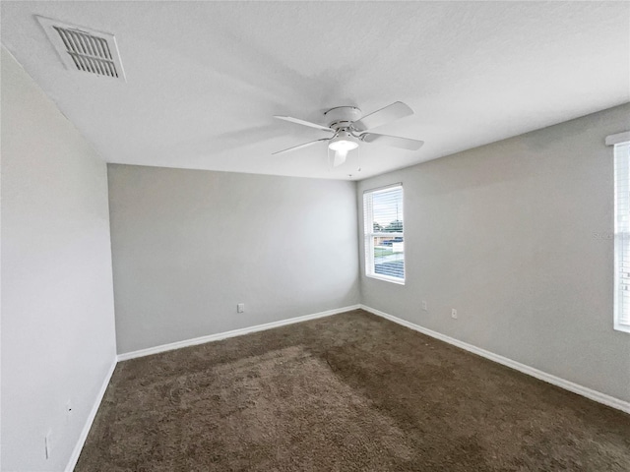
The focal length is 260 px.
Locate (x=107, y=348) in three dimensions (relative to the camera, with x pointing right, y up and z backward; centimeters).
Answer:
(-213, -116, -271)

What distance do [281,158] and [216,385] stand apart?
2488 mm

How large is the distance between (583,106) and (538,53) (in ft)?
3.52

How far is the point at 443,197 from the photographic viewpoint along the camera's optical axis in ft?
10.9

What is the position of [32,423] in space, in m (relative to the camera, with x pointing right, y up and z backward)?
(-1.35, -0.89, -1.26)

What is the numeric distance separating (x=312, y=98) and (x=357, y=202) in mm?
3180

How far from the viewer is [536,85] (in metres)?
1.68

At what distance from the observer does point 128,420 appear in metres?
2.09

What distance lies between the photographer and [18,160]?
1263 millimetres

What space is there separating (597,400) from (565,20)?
2.72 meters

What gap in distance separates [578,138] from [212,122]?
3.01 metres

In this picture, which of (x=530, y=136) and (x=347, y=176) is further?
(x=347, y=176)

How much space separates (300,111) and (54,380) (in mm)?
2238

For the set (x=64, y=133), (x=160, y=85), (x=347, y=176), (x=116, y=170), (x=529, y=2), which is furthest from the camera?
(x=347, y=176)

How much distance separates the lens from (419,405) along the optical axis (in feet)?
7.02

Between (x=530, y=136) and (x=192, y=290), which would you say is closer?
(x=530, y=136)

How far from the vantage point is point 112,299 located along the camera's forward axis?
9.86 ft

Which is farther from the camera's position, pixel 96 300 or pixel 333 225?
pixel 333 225

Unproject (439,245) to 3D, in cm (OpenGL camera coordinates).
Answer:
(161, -12, -341)

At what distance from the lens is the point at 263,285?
13.0ft

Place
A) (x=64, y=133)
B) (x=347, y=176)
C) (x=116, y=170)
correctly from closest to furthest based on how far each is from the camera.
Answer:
(x=64, y=133) < (x=116, y=170) < (x=347, y=176)

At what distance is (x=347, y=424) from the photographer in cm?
196

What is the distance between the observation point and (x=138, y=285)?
3.20 meters
